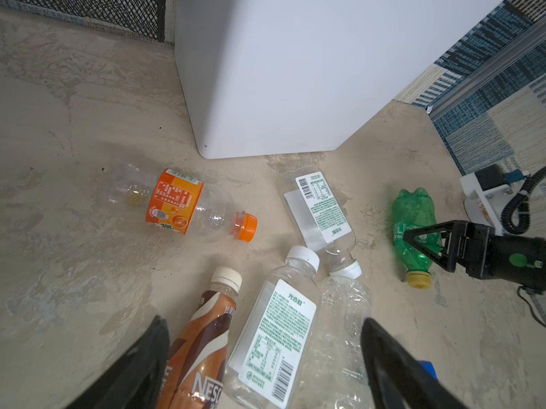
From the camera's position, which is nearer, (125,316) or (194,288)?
(125,316)

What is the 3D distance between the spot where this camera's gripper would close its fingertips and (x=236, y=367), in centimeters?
14.4

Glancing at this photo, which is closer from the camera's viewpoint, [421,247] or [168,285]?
[168,285]

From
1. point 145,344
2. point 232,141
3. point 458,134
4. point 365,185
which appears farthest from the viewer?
point 458,134

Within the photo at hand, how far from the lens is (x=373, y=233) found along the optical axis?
1.322 ft

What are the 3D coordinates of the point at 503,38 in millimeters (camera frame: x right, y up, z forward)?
(551, 373, 559)

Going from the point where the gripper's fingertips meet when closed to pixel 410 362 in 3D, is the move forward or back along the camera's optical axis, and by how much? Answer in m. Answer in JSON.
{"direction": "back", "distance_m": 0.024}

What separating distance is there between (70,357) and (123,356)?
186 millimetres

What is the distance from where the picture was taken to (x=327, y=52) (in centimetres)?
21.1

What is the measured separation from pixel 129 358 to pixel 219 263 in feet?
0.67

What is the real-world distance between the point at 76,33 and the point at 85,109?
12.9 centimetres

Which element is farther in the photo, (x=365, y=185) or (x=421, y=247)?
(x=365, y=185)

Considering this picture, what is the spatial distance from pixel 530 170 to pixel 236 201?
2.367ft

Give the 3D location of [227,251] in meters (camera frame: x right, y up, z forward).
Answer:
(-0.057, -0.053, 0.282)

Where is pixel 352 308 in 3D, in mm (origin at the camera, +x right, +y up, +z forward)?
(94, -115, 280)

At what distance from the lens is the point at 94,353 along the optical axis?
0.644 feet

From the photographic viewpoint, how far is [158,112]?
312 mm

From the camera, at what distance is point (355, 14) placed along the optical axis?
0.606ft

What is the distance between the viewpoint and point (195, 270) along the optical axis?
0.26m

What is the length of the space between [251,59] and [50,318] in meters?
0.27

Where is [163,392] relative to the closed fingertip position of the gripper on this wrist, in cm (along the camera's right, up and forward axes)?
(-7.6, -8.1, 7.3)

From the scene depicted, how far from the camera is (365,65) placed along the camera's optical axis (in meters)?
0.24

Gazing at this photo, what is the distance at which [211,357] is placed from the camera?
0.625 feet

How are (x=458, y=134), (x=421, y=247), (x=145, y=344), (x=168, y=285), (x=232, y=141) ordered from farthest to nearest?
(x=458, y=134) > (x=421, y=247) > (x=232, y=141) > (x=168, y=285) > (x=145, y=344)

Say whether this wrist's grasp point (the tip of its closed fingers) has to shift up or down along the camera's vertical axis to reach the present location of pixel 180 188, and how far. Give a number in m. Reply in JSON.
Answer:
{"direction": "up", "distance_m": 0.063}

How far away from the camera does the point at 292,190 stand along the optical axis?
0.36 meters

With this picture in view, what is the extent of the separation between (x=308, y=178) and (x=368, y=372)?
0.25m
